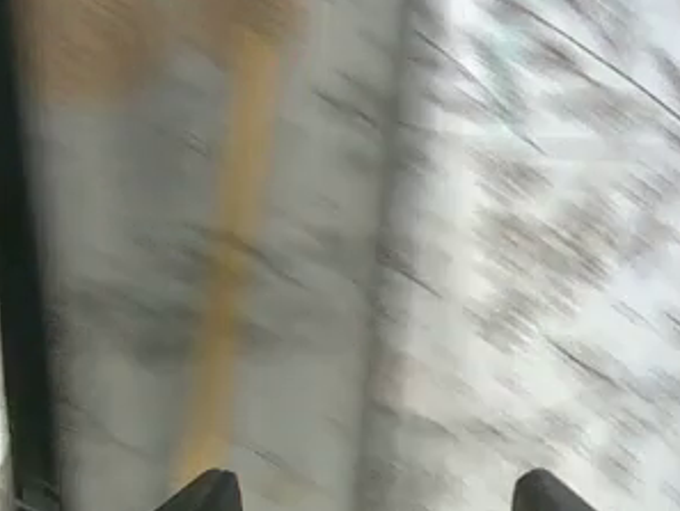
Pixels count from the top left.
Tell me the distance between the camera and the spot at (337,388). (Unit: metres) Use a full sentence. Looking through the camera, the spot at (337,388) is about 0.26 m away.
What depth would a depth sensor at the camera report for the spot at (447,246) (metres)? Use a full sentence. The spot at (447,246) has a depth from the camera of 0.26 m.
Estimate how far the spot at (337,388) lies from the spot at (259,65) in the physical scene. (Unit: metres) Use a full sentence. The spot at (259,65) and the spot at (337,388) sit about 0.09 m from each other.
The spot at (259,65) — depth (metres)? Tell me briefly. The scene depth at the spot at (259,65) is 0.26 m.
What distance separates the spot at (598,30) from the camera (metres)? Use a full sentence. In this image, the depth of the spot at (598,30) is roughly 0.26 m.
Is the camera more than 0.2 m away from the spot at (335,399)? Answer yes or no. Yes.
